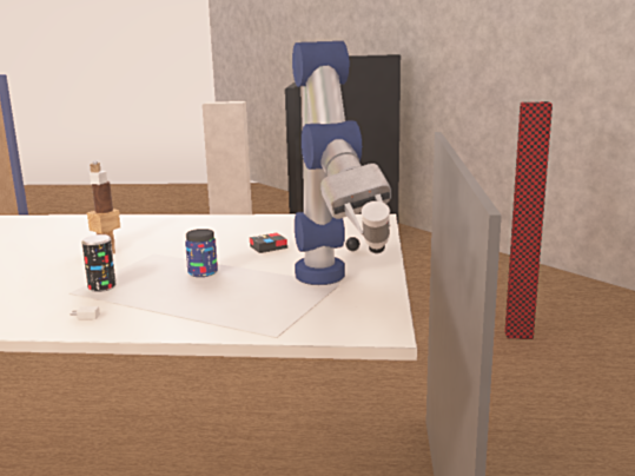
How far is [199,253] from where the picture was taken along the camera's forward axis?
1.56 metres

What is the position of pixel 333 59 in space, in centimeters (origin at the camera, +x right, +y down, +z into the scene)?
(3.4, -37.0, 134.6)

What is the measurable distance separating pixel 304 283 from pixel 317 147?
1.260 feet

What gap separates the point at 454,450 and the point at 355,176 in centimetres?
76.7

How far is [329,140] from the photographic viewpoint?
1.28 meters

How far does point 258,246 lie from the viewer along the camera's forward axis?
174.7cm

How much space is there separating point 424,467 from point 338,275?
0.90 m

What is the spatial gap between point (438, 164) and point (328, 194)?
0.79 metres

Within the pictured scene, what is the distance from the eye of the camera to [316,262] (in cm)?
152.3

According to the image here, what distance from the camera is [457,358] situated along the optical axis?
151.5 centimetres

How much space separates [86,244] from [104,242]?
0.128 ft

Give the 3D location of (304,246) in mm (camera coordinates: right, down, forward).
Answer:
(-30, 20, 1494)

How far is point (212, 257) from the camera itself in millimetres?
1576

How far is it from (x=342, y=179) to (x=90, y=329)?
599 mm

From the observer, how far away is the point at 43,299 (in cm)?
147.2

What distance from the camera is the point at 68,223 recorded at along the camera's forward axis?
2.08 meters

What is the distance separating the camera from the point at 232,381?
2617mm

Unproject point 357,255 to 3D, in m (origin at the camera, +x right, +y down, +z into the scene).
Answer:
(0.105, 0.045, 1.723)
